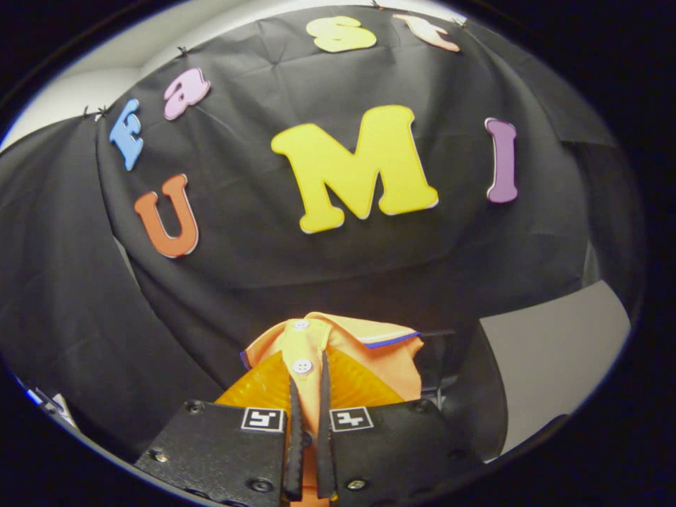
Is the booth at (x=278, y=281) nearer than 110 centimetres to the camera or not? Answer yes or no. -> Yes.
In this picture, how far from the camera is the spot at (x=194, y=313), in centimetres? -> Around 71.2 centimetres.
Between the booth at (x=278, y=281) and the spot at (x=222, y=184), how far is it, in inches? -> Around 14.2 inches.
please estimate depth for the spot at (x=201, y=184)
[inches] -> Around 20.9 inches.
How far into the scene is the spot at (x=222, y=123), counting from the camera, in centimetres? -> Around 45.3 centimetres.
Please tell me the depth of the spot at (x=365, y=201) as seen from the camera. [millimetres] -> Around 534 millimetres.
